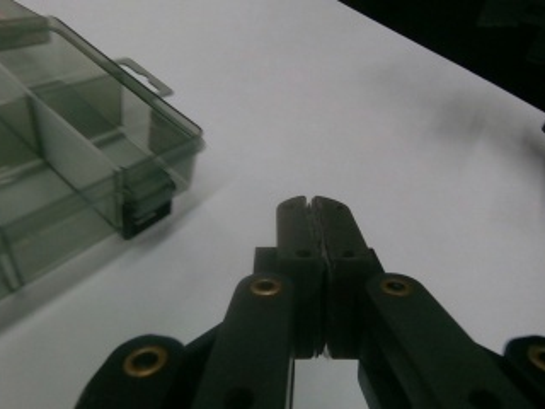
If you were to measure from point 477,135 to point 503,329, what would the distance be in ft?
0.710

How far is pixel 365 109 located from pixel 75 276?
0.877 ft

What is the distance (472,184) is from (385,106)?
0.346 ft

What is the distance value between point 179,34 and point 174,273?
0.791 ft

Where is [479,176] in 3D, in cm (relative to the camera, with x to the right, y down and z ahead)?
(17.5, -2.4, 31.0)

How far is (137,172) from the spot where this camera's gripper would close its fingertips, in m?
0.084

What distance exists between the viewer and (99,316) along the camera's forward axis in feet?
0.498

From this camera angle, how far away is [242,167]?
0.774 ft

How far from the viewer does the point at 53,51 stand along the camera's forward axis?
22.8 cm

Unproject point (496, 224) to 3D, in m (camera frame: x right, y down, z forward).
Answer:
(0.167, 0.015, 0.273)

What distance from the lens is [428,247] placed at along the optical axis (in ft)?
0.770

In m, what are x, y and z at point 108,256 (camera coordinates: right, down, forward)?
(-0.076, 0.024, 0.170)

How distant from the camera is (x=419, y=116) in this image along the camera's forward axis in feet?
1.154

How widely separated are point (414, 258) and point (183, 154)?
0.150 metres

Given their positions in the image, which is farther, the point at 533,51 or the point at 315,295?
the point at 533,51

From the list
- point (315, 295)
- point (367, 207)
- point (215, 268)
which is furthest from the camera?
point (367, 207)

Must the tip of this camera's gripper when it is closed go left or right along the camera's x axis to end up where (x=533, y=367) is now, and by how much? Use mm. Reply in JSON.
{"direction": "right", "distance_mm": 21}

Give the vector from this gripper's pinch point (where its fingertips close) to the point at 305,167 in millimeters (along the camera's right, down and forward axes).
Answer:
(13, -33, 140)

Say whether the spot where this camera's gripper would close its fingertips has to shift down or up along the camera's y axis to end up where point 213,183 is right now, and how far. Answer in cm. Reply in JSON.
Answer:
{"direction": "up", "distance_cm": 2.0}

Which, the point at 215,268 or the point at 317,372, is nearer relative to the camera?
the point at 317,372

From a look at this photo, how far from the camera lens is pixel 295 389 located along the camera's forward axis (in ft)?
0.504

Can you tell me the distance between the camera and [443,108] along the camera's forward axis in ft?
1.239

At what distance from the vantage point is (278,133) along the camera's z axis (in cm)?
27.0

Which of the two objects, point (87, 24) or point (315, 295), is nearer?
point (315, 295)

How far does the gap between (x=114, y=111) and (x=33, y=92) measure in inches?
1.87

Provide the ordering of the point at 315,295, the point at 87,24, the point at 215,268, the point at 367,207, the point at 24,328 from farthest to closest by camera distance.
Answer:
the point at 87,24 → the point at 367,207 → the point at 215,268 → the point at 24,328 → the point at 315,295

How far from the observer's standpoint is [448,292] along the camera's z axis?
0.705 feet
